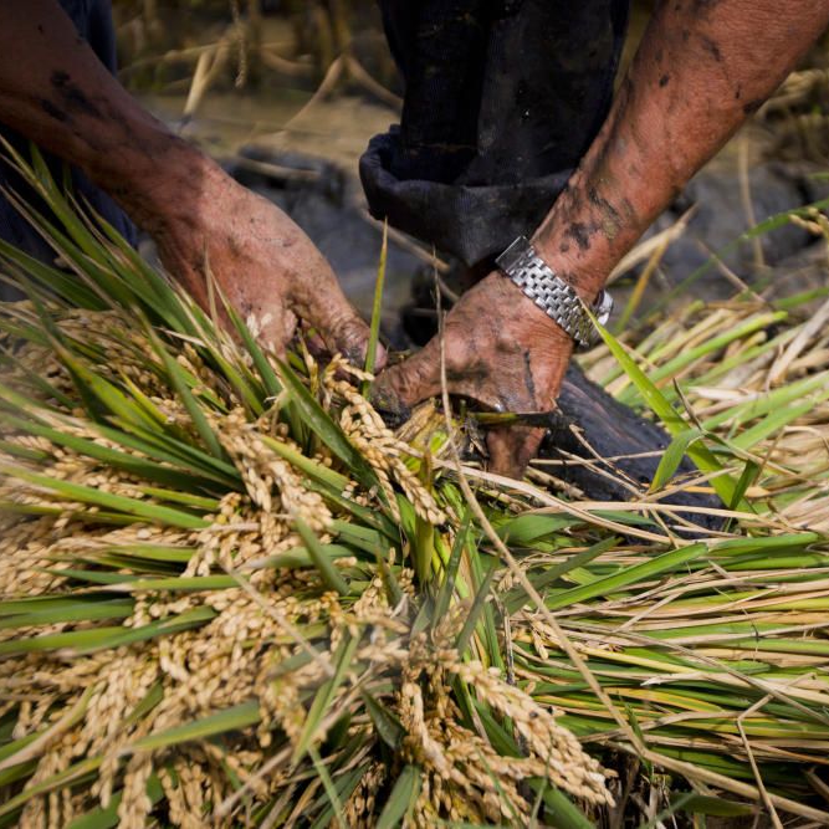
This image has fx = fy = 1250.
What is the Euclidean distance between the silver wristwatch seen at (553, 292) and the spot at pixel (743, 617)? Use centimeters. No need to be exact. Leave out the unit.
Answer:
19
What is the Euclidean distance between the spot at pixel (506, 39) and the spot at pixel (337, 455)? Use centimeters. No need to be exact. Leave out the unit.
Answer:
25
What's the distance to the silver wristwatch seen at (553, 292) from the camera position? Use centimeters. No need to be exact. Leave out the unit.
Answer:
64
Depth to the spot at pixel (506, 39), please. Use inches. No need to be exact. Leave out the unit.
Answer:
26
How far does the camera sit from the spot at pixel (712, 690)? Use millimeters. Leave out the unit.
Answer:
602
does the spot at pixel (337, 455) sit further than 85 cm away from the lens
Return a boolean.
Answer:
False
